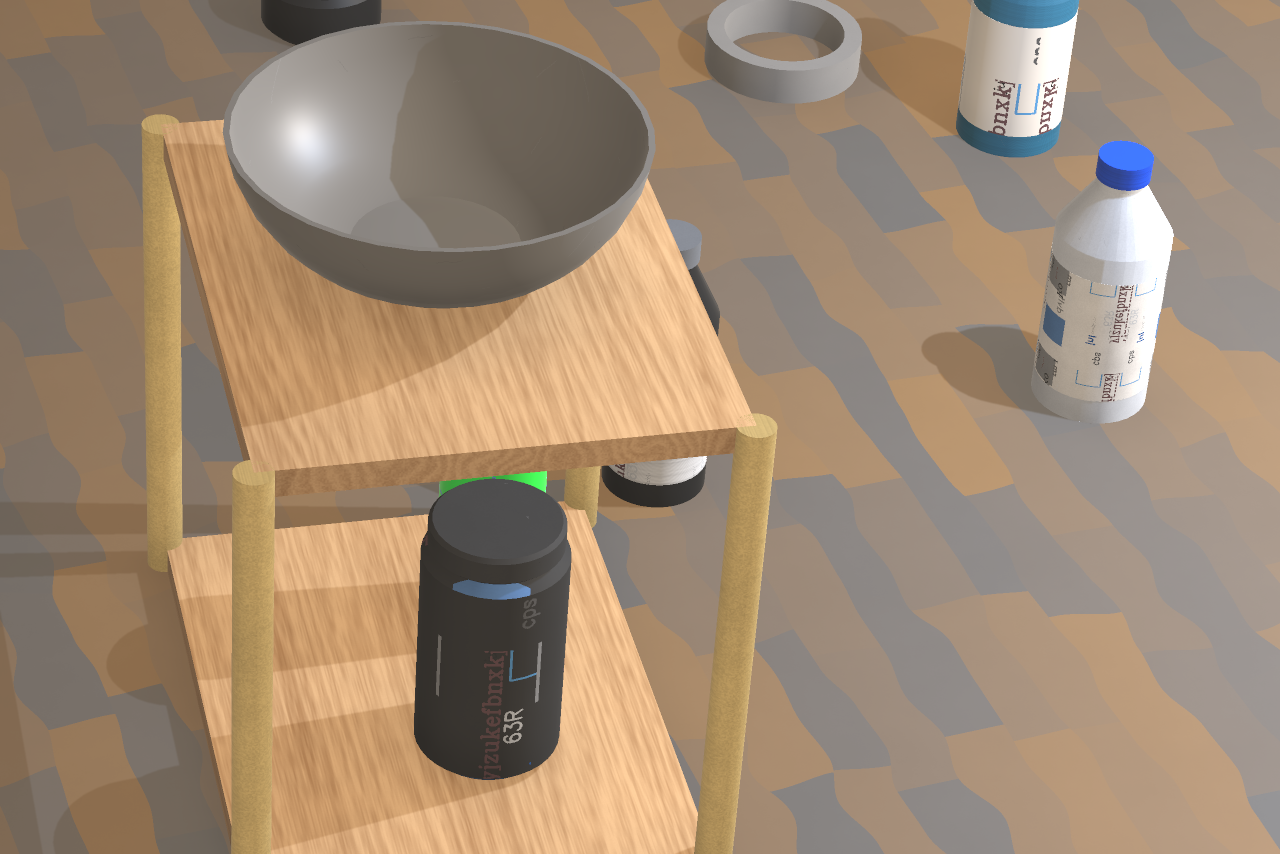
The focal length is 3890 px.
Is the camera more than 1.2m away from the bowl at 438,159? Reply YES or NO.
YES
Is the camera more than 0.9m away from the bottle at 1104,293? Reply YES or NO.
YES
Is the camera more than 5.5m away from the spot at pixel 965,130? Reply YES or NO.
NO
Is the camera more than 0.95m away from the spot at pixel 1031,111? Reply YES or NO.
YES
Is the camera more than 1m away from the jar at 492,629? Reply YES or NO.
YES
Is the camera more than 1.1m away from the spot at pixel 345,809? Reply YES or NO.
YES
